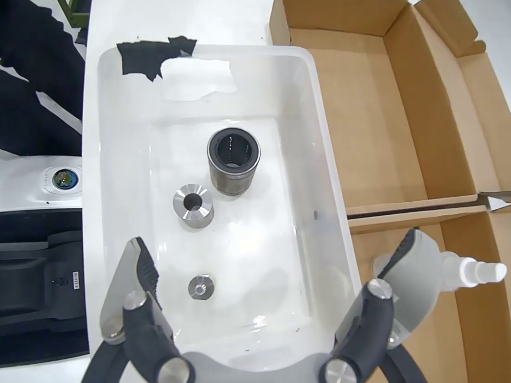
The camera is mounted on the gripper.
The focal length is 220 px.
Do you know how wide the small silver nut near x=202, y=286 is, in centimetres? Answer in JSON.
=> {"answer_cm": 2.7}
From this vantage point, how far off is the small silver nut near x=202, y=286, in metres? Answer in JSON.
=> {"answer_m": 0.228}
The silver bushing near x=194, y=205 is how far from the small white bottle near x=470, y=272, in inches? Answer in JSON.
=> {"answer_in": 10.2}
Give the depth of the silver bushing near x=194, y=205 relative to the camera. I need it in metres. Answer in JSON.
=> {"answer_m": 0.229}
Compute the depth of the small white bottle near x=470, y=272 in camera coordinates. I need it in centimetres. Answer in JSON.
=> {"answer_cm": 17.7}
